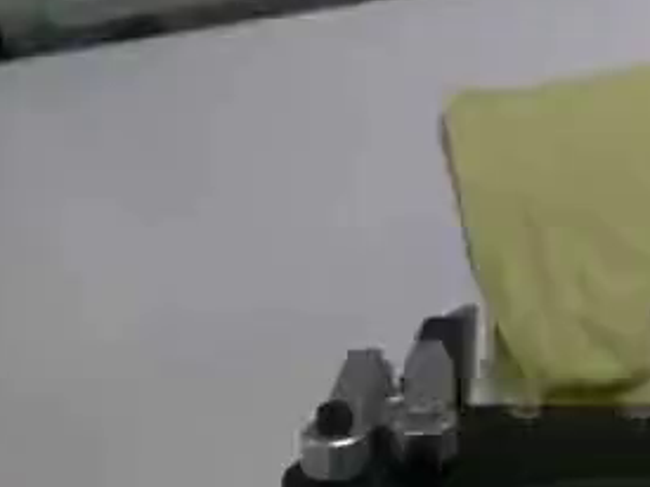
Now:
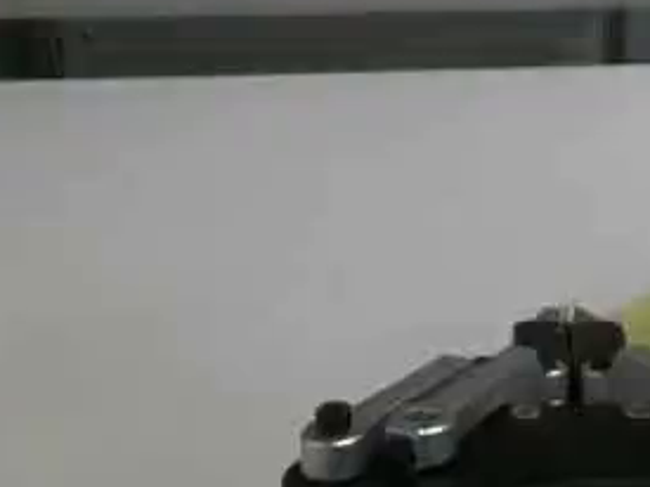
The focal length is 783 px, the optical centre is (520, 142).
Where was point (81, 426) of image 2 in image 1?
[230, 185]
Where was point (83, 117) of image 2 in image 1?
[202, 52]
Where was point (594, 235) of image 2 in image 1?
[537, 68]
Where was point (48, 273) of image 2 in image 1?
[198, 129]
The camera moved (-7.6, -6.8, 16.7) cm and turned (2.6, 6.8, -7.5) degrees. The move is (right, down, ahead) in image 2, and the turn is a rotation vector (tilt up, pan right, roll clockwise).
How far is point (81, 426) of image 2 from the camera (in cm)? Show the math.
In image 1: (230, 185)
Lens distortion: small
Without the rotation = (230, 185) rotated by (-2.6, -6.8, 7.5) degrees = (112, 177)
Shift in y = 177 − 426 = -249 px
Pixels from centre = 177 − 142 = 35 px
Depth = (focal length × move down − pixels from centre × move ahead) / shift = (783 × (-6.8) − 35 × 16.7) / (-249) = (-5324.4 − 584.5) / (-249) = -5908.9 / (-249) = 23.7 cm
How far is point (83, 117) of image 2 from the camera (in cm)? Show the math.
In image 1: (202, 52)
Lens distortion: small
Without the rotation = (202, 52) rotated by (-2.6, -6.8, 7.5) degrees = (103, 35)
Shift in y = 35 − 117 = -82 px
Pixels from centre = 35 − 142 = -107 px
Depth = (focal length × move down − pixels from centre × move ahead) / shift = (783 × (-6.8) − (-107) × 16.7) / (-82) = (-5324.4 − (-1786.9)) / (-82) = -3537.5 / (-82) = 43.1 cm
